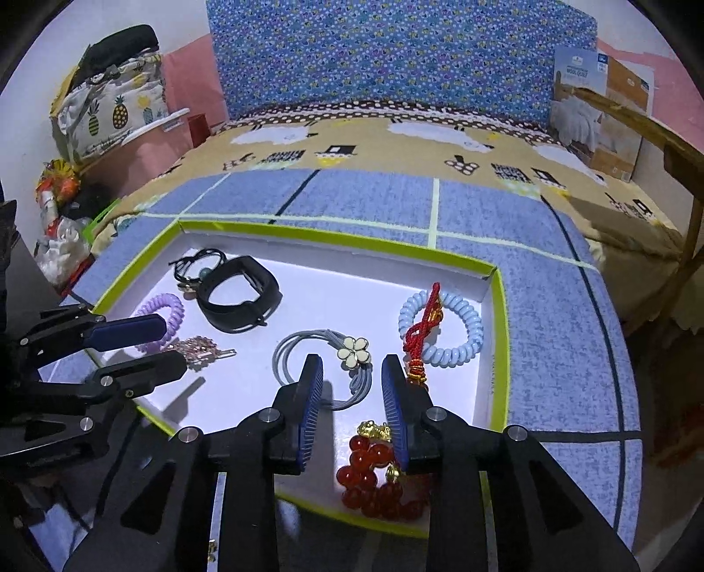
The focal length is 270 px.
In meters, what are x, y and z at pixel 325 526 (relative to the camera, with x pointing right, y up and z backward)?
(-0.012, -0.107, -0.091)

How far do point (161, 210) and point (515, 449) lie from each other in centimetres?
45.6

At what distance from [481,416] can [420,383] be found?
0.037 metres

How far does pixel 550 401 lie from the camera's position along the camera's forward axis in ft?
0.391

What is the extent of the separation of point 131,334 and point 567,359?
28.5 cm

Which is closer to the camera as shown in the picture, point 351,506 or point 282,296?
point 351,506

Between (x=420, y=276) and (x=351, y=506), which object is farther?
(x=420, y=276)

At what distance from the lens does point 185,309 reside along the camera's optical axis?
7.21 inches

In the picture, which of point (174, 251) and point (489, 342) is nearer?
point (489, 342)

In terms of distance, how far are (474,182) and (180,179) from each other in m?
0.712

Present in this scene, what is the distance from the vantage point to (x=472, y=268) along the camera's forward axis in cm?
15.9

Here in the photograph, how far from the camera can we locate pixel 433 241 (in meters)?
0.223

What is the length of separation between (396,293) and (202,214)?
263 mm

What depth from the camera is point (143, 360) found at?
106 mm

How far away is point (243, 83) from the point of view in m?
1.004

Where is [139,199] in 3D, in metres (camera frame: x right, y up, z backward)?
(-0.576, 0.263, -0.539)

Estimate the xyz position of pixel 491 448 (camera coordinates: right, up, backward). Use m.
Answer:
(0.042, -0.046, -0.063)

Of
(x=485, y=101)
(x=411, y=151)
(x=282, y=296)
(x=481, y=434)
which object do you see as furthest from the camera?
(x=485, y=101)

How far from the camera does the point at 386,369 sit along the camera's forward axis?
0.109m

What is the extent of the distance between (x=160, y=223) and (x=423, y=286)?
342 mm

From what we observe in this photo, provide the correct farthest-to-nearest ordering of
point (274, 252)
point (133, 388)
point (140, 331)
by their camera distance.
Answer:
point (274, 252) > point (140, 331) > point (133, 388)

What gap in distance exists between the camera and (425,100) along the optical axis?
987mm

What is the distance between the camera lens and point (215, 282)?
7.55 inches
